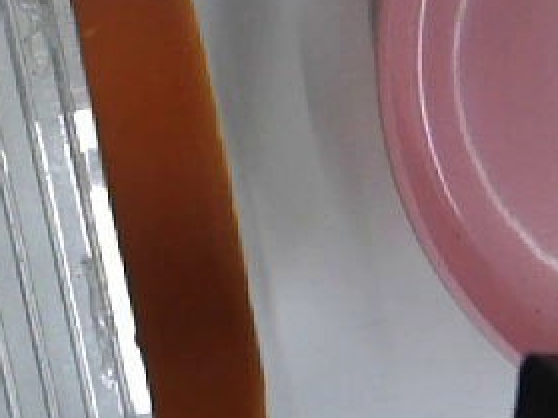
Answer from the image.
(1) Can you see whether the point at [543, 369] or the point at [425, 257] is farther from the camera?
Solution: The point at [425, 257].
(2) Hey, which is nearer the camera, the point at [483, 47] or the point at [143, 147]?
Solution: The point at [143, 147].
(3) Report the depth value at the point at [237, 319].
Solution: Approximately 151 millimetres.
(4) Estimate the camera's range to the point at [235, 75].
Solution: Approximately 278 millimetres.
